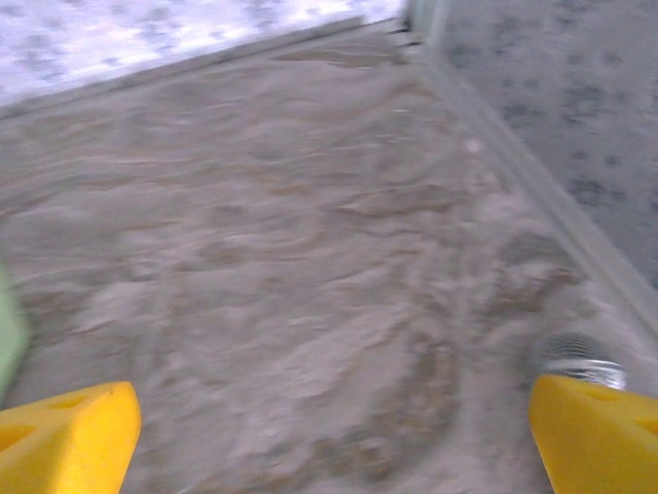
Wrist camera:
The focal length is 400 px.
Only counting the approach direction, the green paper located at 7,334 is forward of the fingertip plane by 166 mm.
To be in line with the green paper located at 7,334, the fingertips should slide 235 mm left.
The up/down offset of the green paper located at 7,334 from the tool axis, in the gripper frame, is 109 mm down.
